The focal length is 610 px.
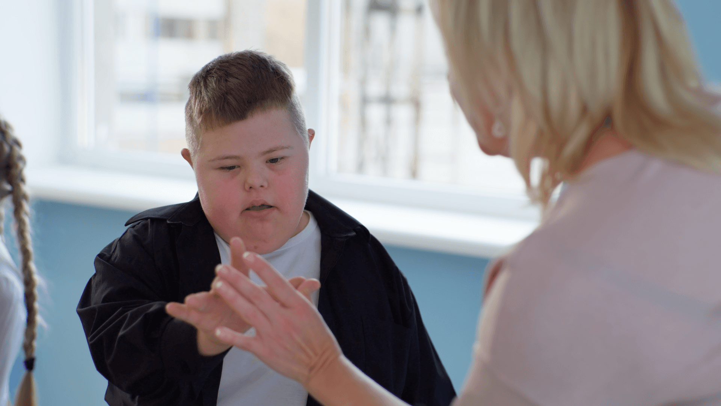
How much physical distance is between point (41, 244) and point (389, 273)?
71.6 inches

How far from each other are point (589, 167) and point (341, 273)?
2.02 ft

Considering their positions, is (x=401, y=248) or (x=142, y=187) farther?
(x=142, y=187)

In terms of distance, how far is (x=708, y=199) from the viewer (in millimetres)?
523

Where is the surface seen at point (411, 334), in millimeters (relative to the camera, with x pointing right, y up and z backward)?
(94, -242, -1132)

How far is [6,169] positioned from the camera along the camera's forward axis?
4.36ft

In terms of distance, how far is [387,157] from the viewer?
2.28m

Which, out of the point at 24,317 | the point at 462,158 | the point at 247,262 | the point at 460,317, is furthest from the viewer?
the point at 462,158

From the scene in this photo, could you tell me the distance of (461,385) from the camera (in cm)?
185

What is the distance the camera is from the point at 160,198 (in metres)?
2.14

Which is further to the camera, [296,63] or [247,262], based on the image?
[296,63]

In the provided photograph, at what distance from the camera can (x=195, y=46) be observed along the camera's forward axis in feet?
8.34

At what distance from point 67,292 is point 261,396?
1.63 meters

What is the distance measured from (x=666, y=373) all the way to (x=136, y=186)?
2.17 m

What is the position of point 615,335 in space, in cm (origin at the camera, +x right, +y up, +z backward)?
(21, -11, -51)

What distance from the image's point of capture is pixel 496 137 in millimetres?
683

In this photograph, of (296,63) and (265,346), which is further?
(296,63)

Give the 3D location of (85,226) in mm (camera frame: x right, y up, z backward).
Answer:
(-1048, -88, -2340)

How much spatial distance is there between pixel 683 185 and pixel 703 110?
0.35 feet

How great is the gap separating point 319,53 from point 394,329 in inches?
55.4

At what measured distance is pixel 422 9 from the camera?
2150mm

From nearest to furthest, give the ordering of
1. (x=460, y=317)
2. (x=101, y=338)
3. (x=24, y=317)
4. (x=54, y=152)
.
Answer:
(x=101, y=338) < (x=24, y=317) < (x=460, y=317) < (x=54, y=152)

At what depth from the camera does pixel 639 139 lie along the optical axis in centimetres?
57
